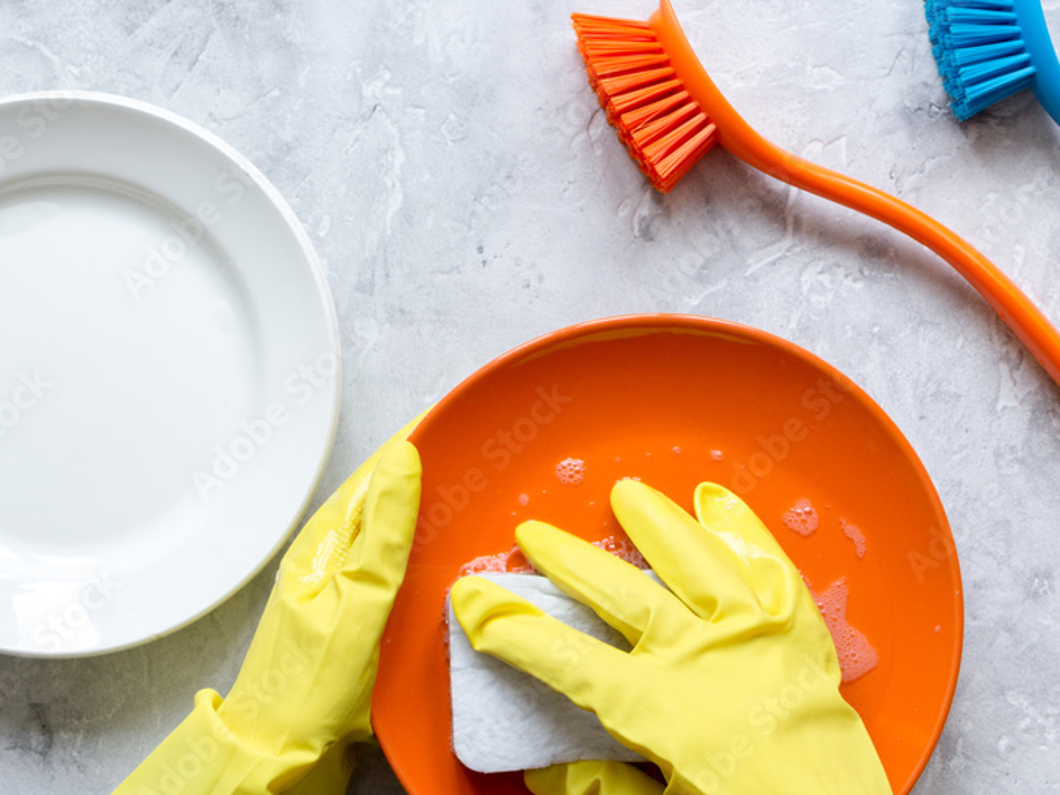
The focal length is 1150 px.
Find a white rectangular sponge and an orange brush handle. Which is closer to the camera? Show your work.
White rectangular sponge: pixel (522, 700), depth ≈ 38.1 cm
Orange brush handle: pixel (917, 231), depth ≈ 42.9 cm
Depths: 38.1 < 42.9
Closer: white rectangular sponge
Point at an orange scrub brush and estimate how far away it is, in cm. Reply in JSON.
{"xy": [703, 119], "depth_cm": 42.6}
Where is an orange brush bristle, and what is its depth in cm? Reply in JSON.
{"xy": [644, 97], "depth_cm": 42.1}
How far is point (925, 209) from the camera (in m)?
0.448
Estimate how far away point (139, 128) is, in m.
0.409
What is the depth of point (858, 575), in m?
0.402
